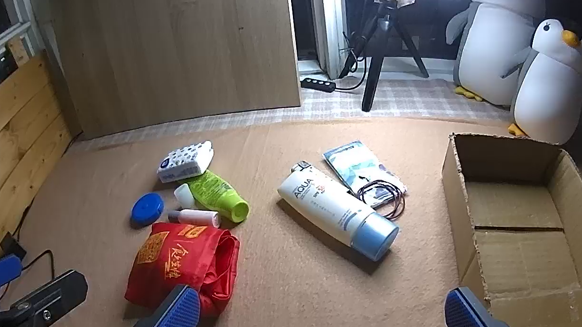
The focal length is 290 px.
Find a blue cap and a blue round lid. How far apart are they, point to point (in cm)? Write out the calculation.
Blue cap: pixel (374, 236), depth ≈ 27.4 cm
Blue round lid: pixel (147, 208), depth ≈ 35.1 cm
Gap across the image ≈ 28.9 cm
Depth gap = 35.1 - 27.4 = 7.7 cm
Straight-line distance = √(gap across the image² + depth gap²) = √(28.9² + 7.7²) = 29.9 cm
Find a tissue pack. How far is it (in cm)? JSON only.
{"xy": [185, 161], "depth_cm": 36.7}
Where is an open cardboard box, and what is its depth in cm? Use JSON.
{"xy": [532, 234], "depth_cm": 27.5}
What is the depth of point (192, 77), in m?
0.46
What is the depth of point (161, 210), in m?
0.36
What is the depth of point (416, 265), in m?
0.28
